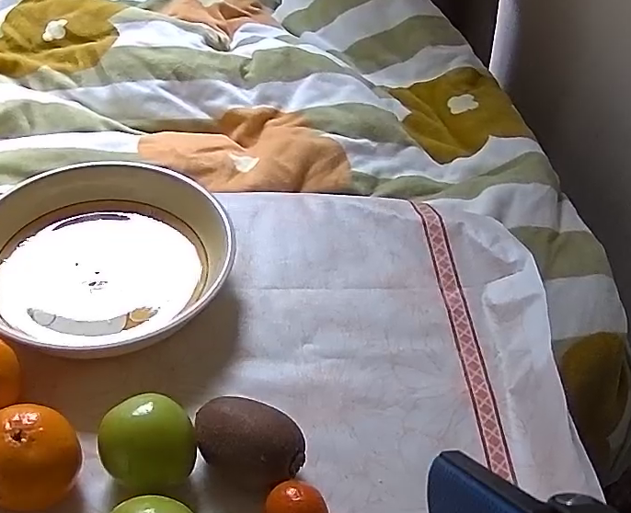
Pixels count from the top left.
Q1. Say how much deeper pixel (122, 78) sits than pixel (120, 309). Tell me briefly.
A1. Around 55.2 cm deeper.

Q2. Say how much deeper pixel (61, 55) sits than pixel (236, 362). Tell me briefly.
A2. Around 60.7 cm deeper.

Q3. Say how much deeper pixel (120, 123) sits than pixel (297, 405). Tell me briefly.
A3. Around 55.2 cm deeper.

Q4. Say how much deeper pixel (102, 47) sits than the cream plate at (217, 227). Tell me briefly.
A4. Around 54.1 cm deeper.

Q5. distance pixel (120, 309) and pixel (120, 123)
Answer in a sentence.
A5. The distance is about 58.9 cm.

